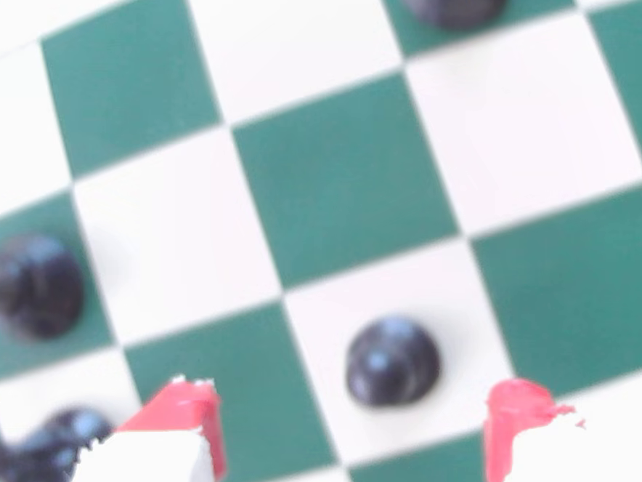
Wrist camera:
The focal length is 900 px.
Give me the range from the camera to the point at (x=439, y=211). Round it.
17 centimeters
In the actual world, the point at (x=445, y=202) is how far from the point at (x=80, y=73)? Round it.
8 centimeters
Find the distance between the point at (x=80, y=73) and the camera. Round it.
19 centimeters
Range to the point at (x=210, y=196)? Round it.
18 centimeters
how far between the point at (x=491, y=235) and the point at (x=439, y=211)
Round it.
1 centimeter
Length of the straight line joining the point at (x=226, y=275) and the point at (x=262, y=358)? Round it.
2 centimeters
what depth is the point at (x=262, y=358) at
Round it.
18 centimeters
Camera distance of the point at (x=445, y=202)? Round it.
17 centimeters
